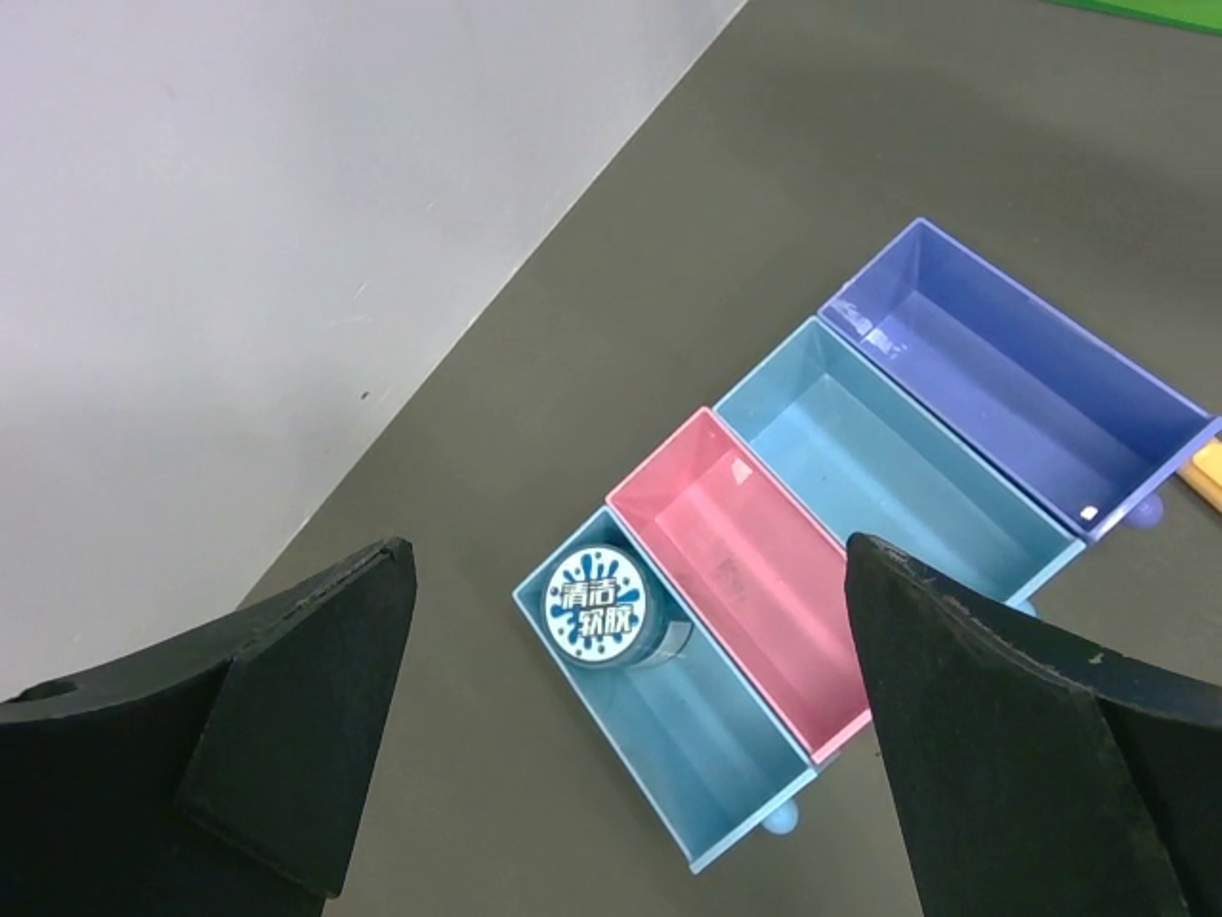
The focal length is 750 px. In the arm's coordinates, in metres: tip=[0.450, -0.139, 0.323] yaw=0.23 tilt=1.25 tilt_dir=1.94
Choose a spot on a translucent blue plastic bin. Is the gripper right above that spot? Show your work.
Translucent blue plastic bin: at (707, 749)
Going straight down, the gripper lands at: (841, 665)
Error right in the picture ≈ -0.078 m
Error up in the picture ≈ -0.042 m
Picture right, in the arm's axes = (cos(yaw), sin(yaw)) = (cos(0.23), sin(0.23)) = (0.974, 0.228)
Picture up, in the arm's axes = (-sin(yaw), cos(yaw)) = (-0.228, 0.974)
Move = error right * picture right + error up * picture up = -0.078 * (0.974, 0.228) + (-0.042) * (-0.228, 0.974) = (-0.066, -0.059) m
Goal = tip + move = (0.450, -0.139) + (-0.066, -0.059) = (0.384, -0.198) m
Length of the move = sqrt((-0.066)^2 + (-0.059)^2) = 0.089 m
Lined up (within 0.02 m)? 0.089 >= 0.02, so no
